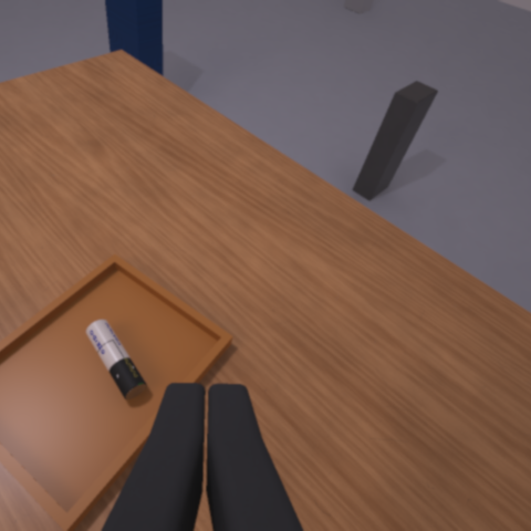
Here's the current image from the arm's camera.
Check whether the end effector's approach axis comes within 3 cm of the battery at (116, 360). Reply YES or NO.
NO
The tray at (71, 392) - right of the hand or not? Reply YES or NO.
NO
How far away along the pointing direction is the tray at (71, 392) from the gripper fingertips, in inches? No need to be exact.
Counting only the direction the gripper points, the tray at (71, 392) is ahead of the jaw tips by 4 in.
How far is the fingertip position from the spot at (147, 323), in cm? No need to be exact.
The straight-line distance between the gripper tips and the spot at (147, 323) is 17 cm.
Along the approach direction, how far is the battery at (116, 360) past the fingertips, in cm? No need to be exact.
In the pointing direction, the distance still to close between the jaws and the battery at (116, 360) is 12 cm.
